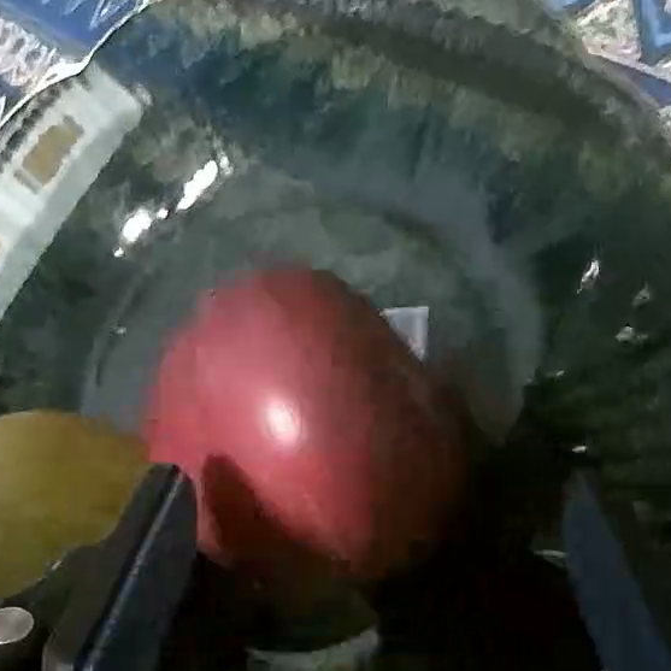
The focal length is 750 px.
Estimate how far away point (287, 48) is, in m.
0.217
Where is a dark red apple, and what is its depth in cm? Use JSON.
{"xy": [324, 455], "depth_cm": 12.6}
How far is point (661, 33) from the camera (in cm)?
20.4
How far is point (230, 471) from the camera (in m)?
0.131
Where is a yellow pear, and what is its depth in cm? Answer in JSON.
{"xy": [23, 488], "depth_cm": 16.3}
